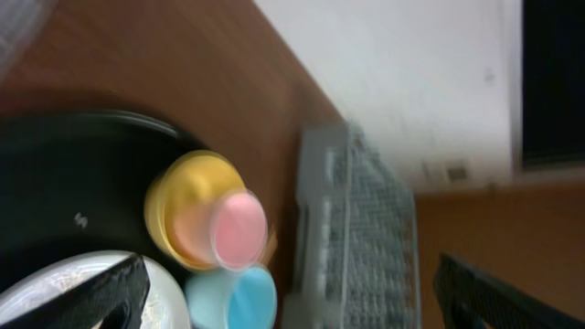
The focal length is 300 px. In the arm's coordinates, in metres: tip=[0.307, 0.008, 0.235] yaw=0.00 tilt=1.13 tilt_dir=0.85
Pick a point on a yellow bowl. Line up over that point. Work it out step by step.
Yellow bowl: at (197, 179)
Going straight down, the gripper lands at: (39, 257)
Error right in the picture ≈ 0.123 m
Error up in the picture ≈ 0.086 m
Picture right, in the arm's axes = (cos(yaw), sin(yaw)) = (cos(0.00), sin(0.00)) = (1.000, 0.000)
Picture up, in the arm's axes = (-sin(yaw), cos(yaw)) = (0.000, 1.000)
Move = error right × picture right + error up × picture up = 0.123 × (1.000, 0.000) + 0.086 × (0.000, 1.000) = (0.123, 0.086) m
New position = tip + move = (0.307, 0.008) + (0.123, 0.086) = (0.430, 0.094) m
Distance to move = √(0.123² + 0.086²) = 0.150 m
Lined up before the move (within 0.02 m)? 0.150 ≥ 0.02, so no
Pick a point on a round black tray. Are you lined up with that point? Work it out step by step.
Round black tray: at (84, 159)
Going straight down, the gripper lands at: (39, 257)
Error right in the picture ≈ 0.015 m
Error up in the picture ≈ 0.085 m
Picture right, in the arm's axes = (cos(yaw), sin(yaw)) = (cos(0.00), sin(0.00)) = (1.000, 0.000)
Picture up, in the arm's axes = (-sin(yaw), cos(yaw)) = (0.000, 1.000)
Move = error right × picture right + error up × picture up = 0.015 × (1.000, 0.000) + 0.085 × (0.000, 1.000) = (0.015, 0.085) m
New position = tip + move = (0.307, 0.008) + (0.015, 0.085) = (0.322, 0.093) m
Distance to move = √(0.015² + 0.085²) = 0.086 m
Lined up (within 0.02 m)? 0.086 ≥ 0.02, so no
